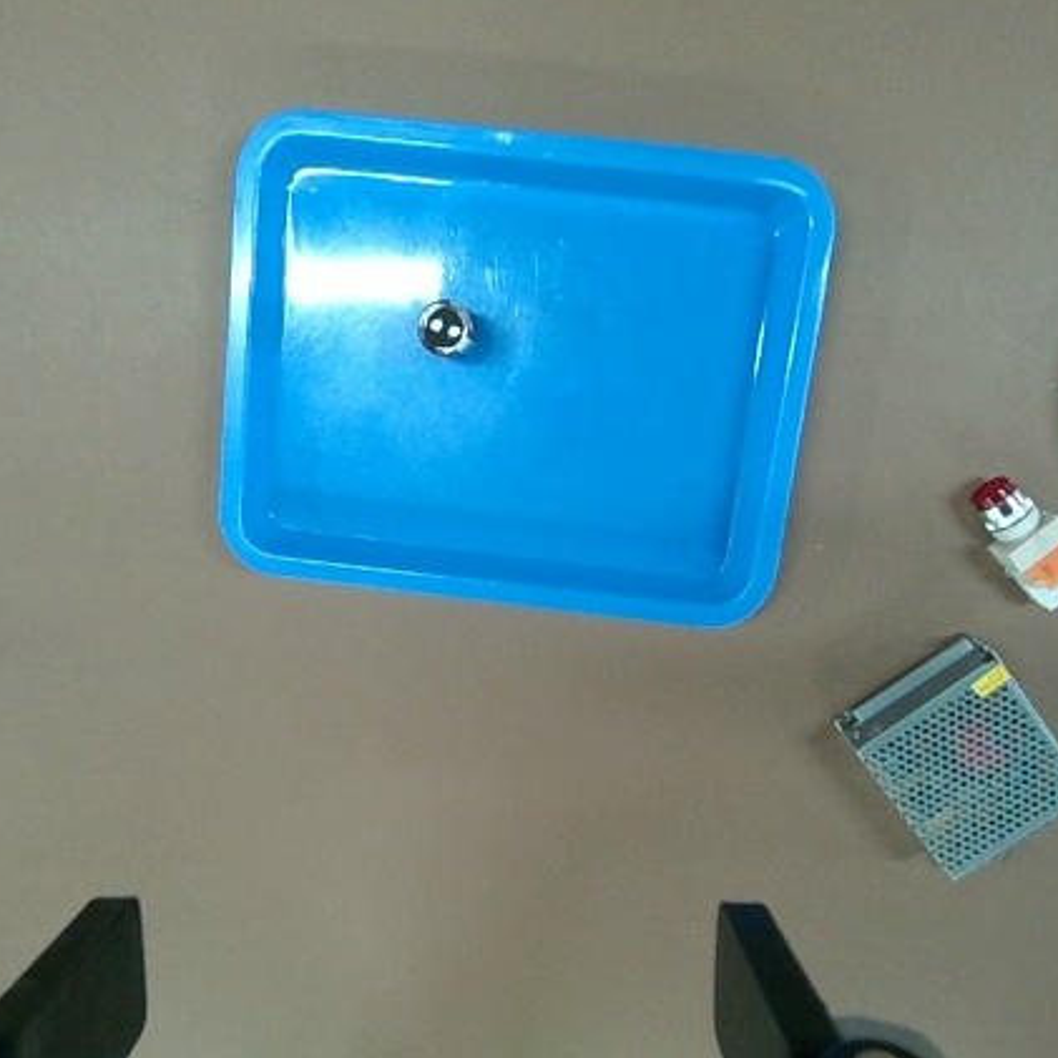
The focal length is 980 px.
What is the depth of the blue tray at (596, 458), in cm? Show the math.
Physical size ≈ 33.1 cm
Edge pixels: (229, 336), (804, 399)
Apparent size = √((804 − 229)² + (399 − 336)²) = 578 px
Distance from the camera = focal length × physical size / apparent size = 980 × 33.1 / 578 = 56.1 cm
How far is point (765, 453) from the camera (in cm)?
56.2
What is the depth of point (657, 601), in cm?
58.1
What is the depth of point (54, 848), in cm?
67.3
